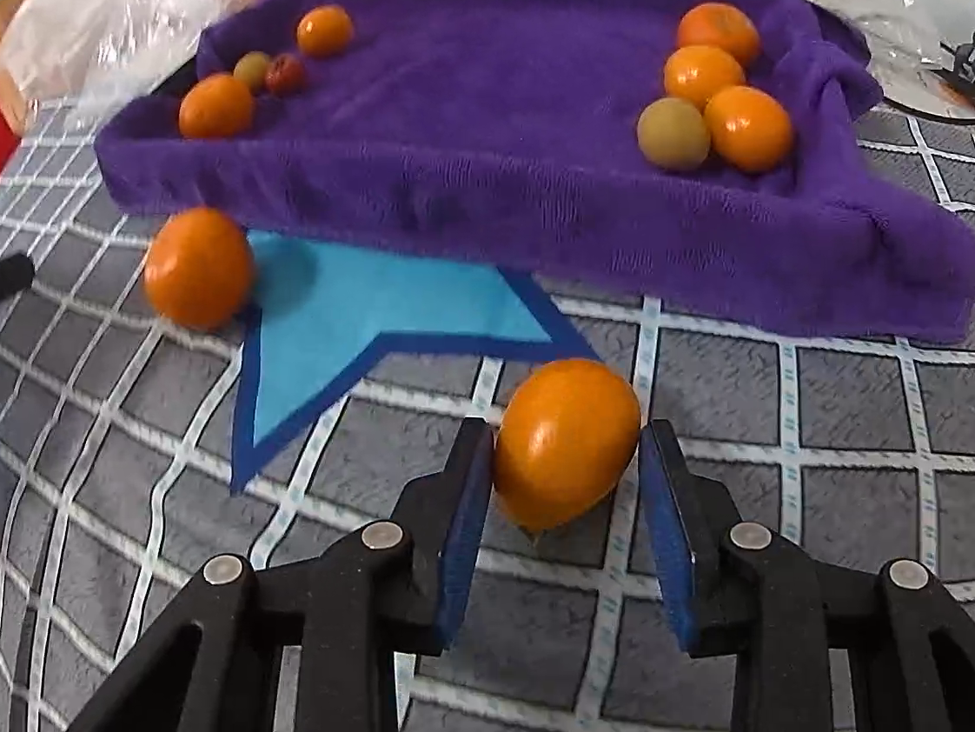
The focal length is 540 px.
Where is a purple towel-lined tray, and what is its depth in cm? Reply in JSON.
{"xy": [470, 129], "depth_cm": 21.2}
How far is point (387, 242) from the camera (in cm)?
17.2
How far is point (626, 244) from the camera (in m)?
0.153
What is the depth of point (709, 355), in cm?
15.1
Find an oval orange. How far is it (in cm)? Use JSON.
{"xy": [567, 438], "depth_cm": 10.4}
